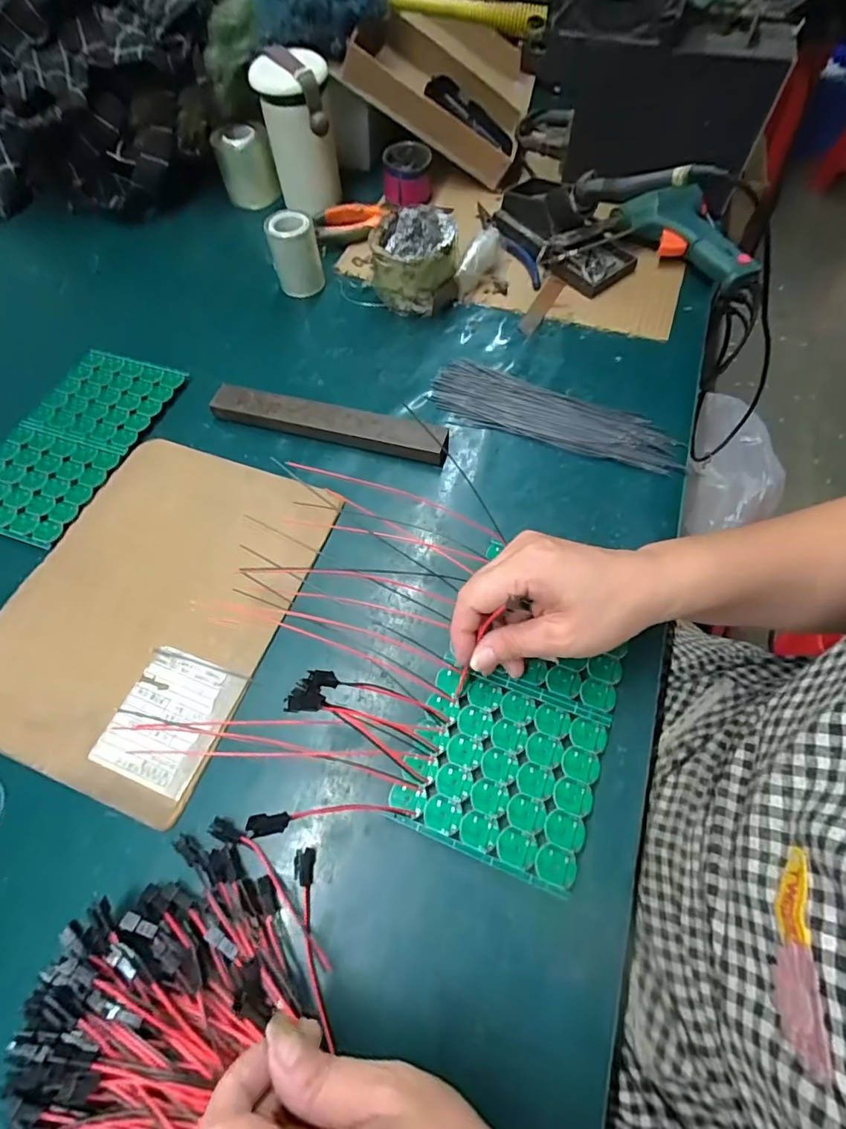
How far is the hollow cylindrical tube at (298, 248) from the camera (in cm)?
52.6
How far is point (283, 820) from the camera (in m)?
0.254
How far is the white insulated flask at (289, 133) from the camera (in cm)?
55.3
